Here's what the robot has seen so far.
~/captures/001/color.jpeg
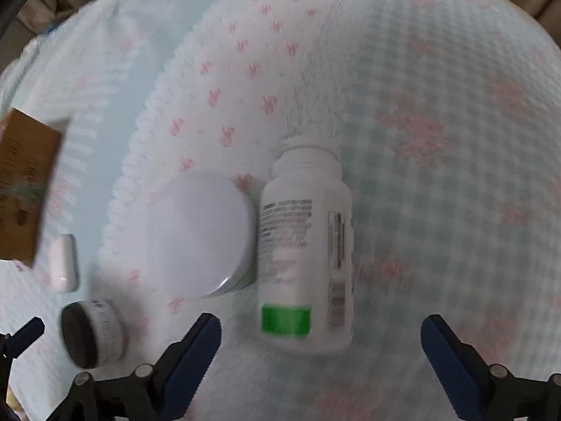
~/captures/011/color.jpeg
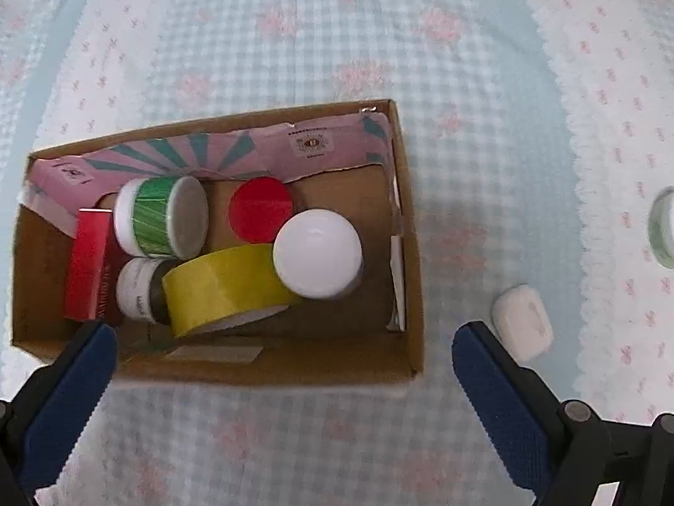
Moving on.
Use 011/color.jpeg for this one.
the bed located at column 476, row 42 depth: 316 millimetres
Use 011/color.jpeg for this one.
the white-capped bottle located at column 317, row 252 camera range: 206 millimetres
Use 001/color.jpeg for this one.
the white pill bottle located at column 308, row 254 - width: 47 millimetres
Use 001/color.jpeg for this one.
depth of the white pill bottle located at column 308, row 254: 116 millimetres
